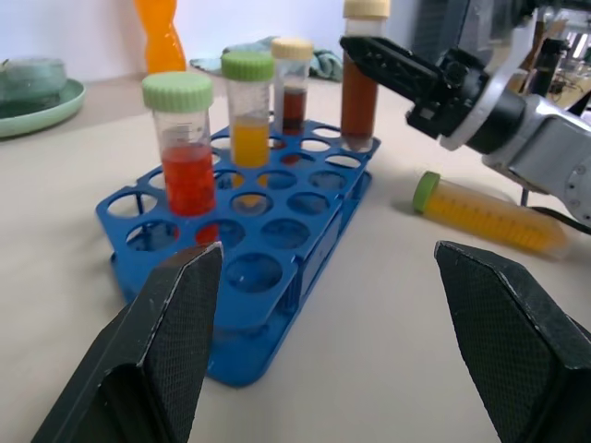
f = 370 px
- estimated width of the yellow tube seen at 497,221: 3.3 centimetres
